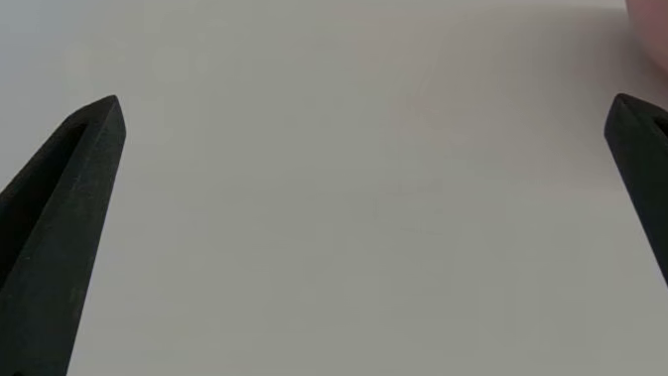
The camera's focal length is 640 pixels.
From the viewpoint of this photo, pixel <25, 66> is 315 mm away.
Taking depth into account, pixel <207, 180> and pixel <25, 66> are 128 mm apart.
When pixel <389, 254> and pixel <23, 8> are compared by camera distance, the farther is pixel <23, 8>.
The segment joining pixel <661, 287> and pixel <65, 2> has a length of 332 mm.
